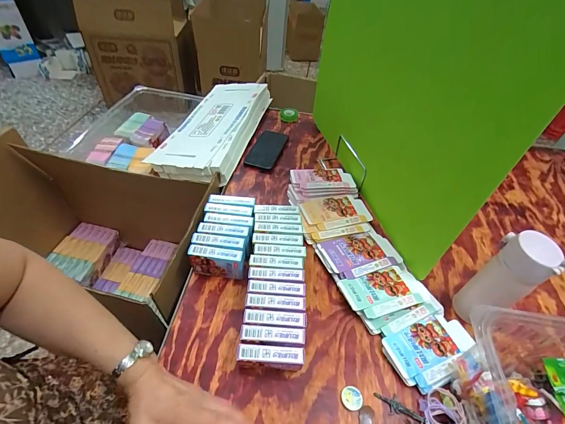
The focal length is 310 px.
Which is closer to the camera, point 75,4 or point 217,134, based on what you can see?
point 217,134

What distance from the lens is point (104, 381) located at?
18.33 inches

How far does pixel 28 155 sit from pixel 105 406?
66.5 cm

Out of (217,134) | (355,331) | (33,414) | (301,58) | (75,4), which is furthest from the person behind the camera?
(301,58)

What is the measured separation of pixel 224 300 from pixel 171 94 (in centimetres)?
85.2

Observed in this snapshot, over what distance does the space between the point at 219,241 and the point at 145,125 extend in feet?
2.19

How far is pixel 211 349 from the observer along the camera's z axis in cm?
48.1

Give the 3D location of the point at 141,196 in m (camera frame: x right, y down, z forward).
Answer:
(-0.371, -0.041, 0.806)

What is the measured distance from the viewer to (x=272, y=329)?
1.463 feet

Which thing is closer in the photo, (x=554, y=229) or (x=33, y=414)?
(x=33, y=414)

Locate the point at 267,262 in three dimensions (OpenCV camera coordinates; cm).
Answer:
(-2.6, 8.7, 52.2)

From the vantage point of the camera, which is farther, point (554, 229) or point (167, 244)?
point (167, 244)

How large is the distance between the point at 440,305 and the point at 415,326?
0.258 ft

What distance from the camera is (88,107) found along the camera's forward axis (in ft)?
7.20

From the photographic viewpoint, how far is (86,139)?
0.95 meters

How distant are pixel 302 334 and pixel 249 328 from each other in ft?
0.25

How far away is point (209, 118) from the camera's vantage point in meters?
0.89

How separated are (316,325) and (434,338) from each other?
19.6 cm

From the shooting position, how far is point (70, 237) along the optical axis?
3.260 feet

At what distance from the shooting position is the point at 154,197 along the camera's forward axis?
2.585 ft

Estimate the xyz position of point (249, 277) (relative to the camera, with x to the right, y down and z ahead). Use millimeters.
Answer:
(-53, 107, 502)

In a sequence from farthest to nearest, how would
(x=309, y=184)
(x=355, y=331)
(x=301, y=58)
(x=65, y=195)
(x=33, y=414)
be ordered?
(x=301, y=58)
(x=65, y=195)
(x=309, y=184)
(x=355, y=331)
(x=33, y=414)

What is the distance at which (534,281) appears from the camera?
0.44 metres
